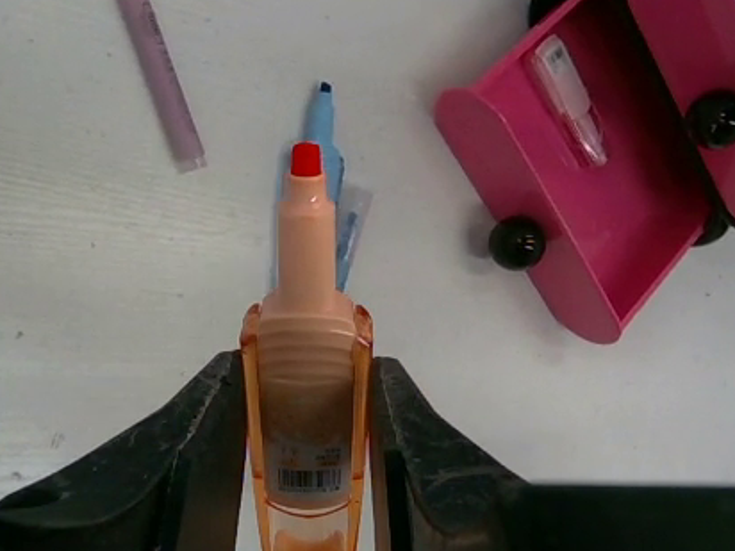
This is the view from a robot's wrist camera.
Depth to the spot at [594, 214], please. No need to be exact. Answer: approximately 450 mm
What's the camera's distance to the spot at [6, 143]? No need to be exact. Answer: approximately 266 mm
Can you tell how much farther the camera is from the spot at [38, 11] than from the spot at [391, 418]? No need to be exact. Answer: approximately 168 mm
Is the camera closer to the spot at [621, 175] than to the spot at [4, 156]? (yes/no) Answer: no
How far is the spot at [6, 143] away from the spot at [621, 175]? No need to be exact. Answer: approximately 359 mm
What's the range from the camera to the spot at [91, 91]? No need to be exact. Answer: approximately 284 mm
